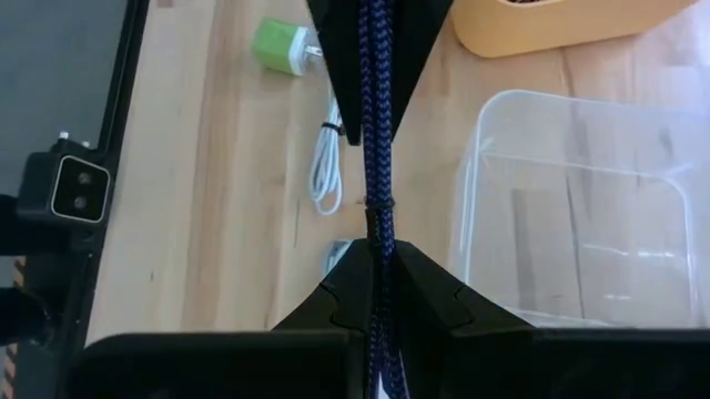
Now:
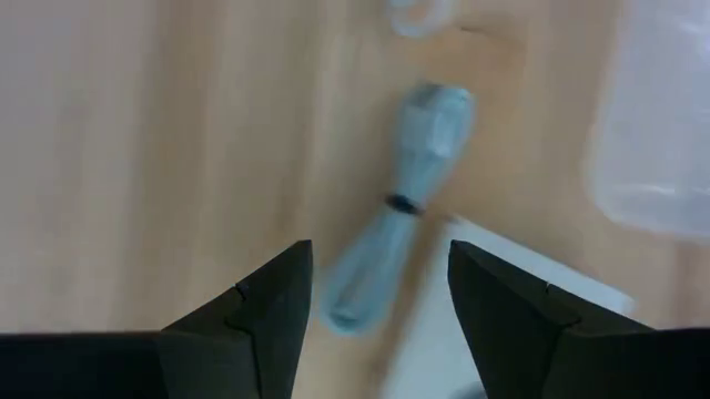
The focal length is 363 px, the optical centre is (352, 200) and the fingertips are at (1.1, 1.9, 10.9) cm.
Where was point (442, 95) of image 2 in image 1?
[340, 249]
